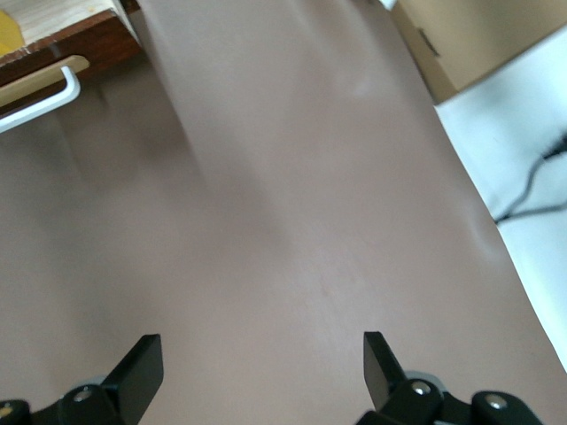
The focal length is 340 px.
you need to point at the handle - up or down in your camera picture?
up
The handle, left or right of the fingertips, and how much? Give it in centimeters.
left: 23.0 cm
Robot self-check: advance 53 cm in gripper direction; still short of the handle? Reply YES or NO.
NO
